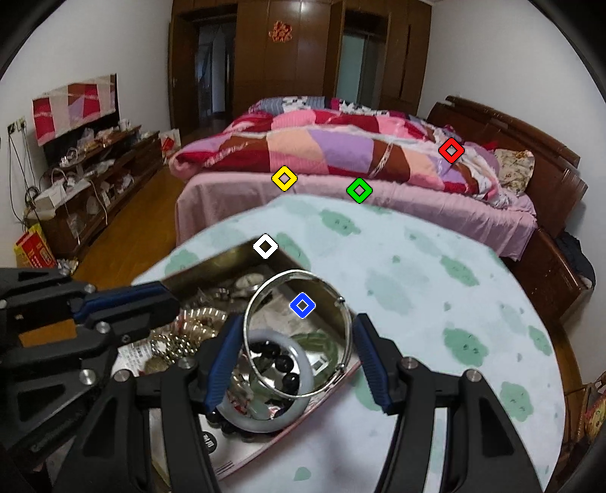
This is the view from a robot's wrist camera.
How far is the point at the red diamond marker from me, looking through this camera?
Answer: The point at the red diamond marker is at a depth of 105.5 cm.
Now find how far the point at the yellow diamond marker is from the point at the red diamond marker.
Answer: A string stretched from the point at the red diamond marker to the point at the yellow diamond marker would measure 108.7 cm.
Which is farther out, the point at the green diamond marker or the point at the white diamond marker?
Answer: Comparing how far the point at the green diamond marker and the point at the white diamond marker are from the camera, the farther is the point at the green diamond marker.
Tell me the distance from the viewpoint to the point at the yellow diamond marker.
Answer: Seen from the camera, the point at the yellow diamond marker lies at a depth of 76.0 cm.
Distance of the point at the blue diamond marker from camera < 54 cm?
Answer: Yes
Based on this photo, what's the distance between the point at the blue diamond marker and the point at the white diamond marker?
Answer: Between the point at the blue diamond marker and the point at the white diamond marker, the distance is 6.8 cm.
